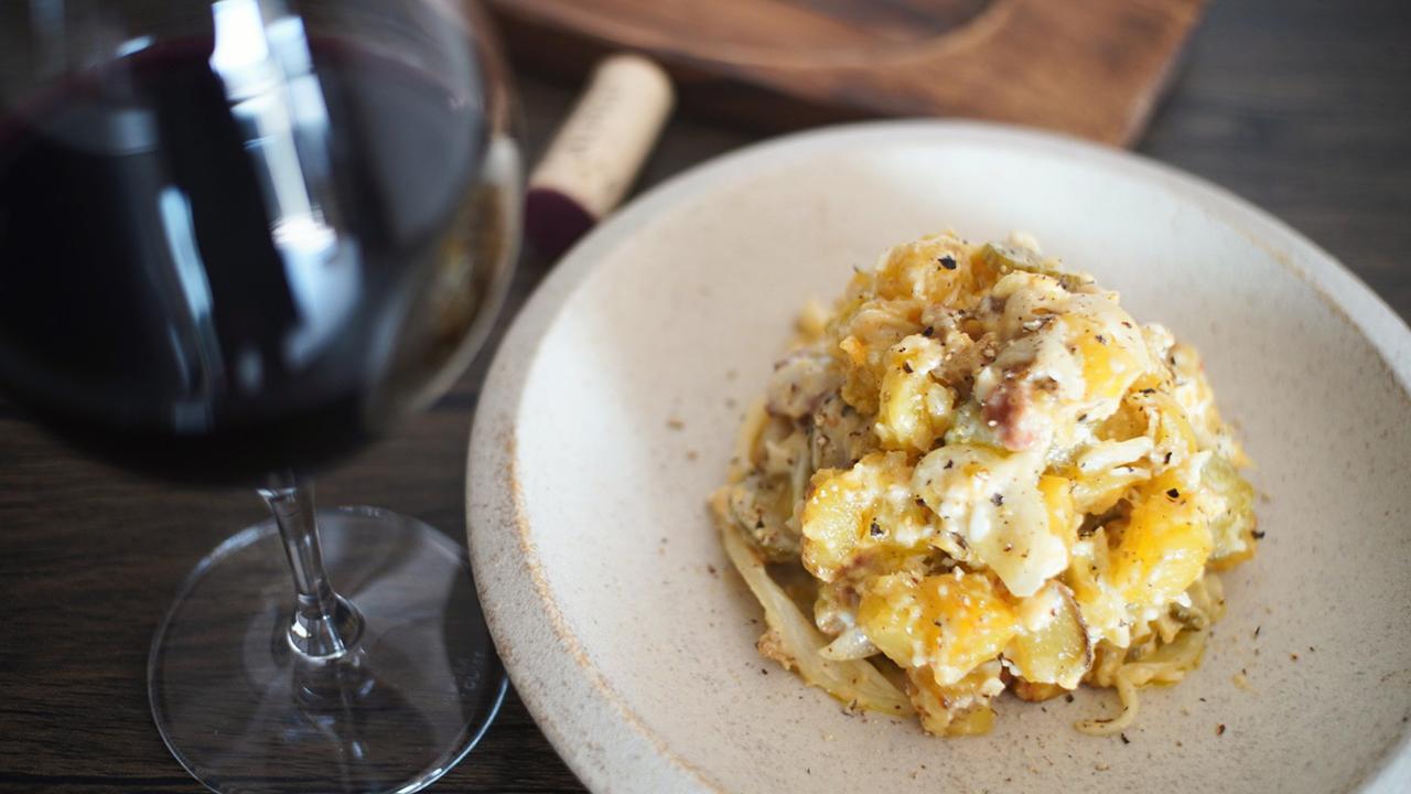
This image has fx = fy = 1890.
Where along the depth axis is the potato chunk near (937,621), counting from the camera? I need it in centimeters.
28.9 cm.
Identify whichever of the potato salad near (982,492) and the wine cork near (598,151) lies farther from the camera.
The wine cork.
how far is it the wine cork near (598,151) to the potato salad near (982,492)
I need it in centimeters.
15.7 cm.
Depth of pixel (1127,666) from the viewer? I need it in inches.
12.1 in.
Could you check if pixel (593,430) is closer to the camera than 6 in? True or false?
False.
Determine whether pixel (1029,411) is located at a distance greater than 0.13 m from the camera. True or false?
True.
